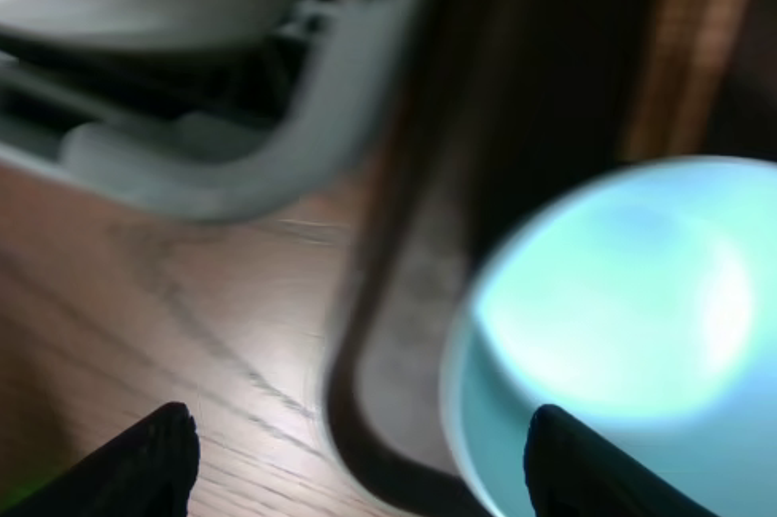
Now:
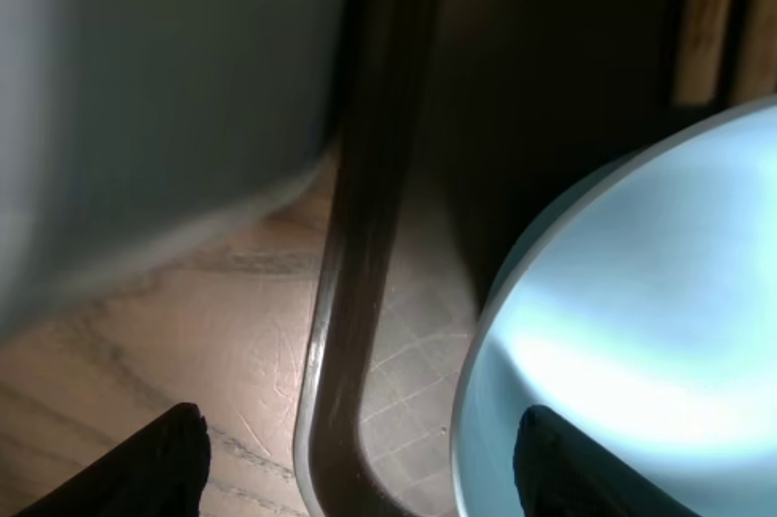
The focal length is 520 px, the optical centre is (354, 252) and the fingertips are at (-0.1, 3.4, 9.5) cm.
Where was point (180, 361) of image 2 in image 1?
[225, 301]
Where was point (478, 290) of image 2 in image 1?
[466, 276]
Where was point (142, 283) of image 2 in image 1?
[208, 232]
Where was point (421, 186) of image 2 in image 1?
[439, 191]
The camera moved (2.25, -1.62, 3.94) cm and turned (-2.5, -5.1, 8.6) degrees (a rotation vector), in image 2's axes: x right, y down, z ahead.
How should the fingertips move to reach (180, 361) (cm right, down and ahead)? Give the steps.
Match in image 1: (225, 301)
Lens distortion: small
Without the rotation = (225, 301) rotated by (2.5, 5.1, -8.6) degrees = (280, 293)
Parallax in x = 280 - 180 = 100 px
Pixels from centre = 280 - 354 = -74 px
Depth = (focal length · move right - pixels from centre · move ahead) / parallax = (520 · 2.25 - (-74) · 3.94) / 100 = (1170 - (-291.56)) / 100 = 1461.56 / 100 = 14.6 cm
Right of the camera = (x - centre x) · depth / focal length = (180 - 354) · 14.6 / 520 = -4.9 cm
Down from the camera = (y - centre y) · depth / focal length = (361 - 252) · 14.6 / 520 = 3.1 cm
Offset = (right, down, depth) - fingertips = (-4.9, 3.1, 14.6) - (-0.1, 3.4, 9.5) = (-4.8, -0.3, 5.1) cm
Between the fingers? no
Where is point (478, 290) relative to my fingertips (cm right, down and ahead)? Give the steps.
Match in image 1: (466, 276)
Lens distortion: small
Without the rotation = (466, 276) rotated by (2.5, 5.1, -8.6) degrees = (516, 233)
Parallax in y = 233 - 290 = -57 px
Pixels from centre = 233 - 252 = -19 px
Depth = (focal length · move down - pixels from centre · move ahead) / parallax = (520 · (-1.62) - (-19) · 3.94) / (-57) = (-842.4 - (-74.86)) / (-57) = -767.54 / (-57) = 13.5 cm
Right of the camera = (x - centre x) · depth / focal length = (478 - 354) · 13.5 / 520 = 3.2 cm
Down from the camera = (y - centre y) · depth / focal length = (290 - 252) · 13.5 / 520 = 1.0 cm
Offset = (right, down, depth) - fingertips = (3.2, 1.0, 13.5) - (-0.1, 3.4, 9.5) = (3.3, -2.4, 4.0) cm
Between the fingers? no
